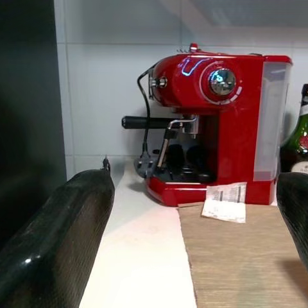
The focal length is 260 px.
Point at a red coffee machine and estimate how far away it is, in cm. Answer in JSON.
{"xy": [217, 122], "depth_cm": 47.8}
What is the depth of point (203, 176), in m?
0.494
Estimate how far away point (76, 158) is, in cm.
69.0
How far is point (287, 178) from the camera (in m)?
0.092
